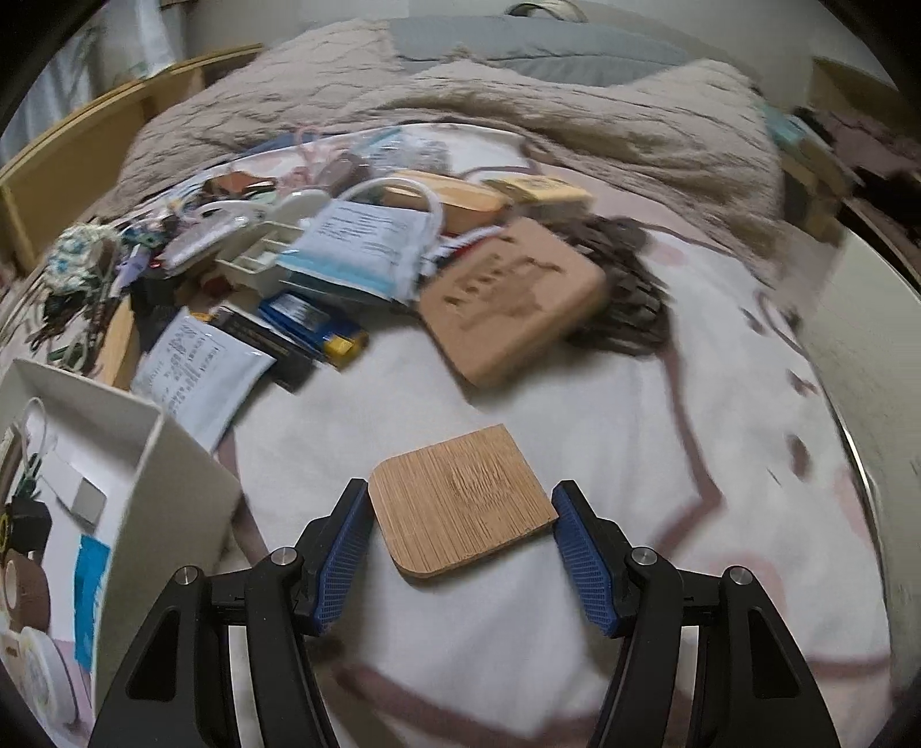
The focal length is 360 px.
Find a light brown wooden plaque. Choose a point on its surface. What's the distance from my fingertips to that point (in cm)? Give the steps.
Where the fingertips would meet: pixel (465, 493), depth ≈ 12.9 cm
Light brown wooden plaque: pixel (449, 502), depth ≈ 10.7 cm
Forward = object depth − fingertip depth = 10.7 − 12.9 = -2.2 cm
Right of the fingertips ≈ -0.5 cm
Down from the fingertips ≈ -0.3 cm
Total distance = √(forward² + right² + down²) = √((-2.2)² + (-0.5)² + (-0.3)²) = 2.3 cm
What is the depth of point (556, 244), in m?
0.15
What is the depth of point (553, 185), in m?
0.24
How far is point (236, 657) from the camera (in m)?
0.08
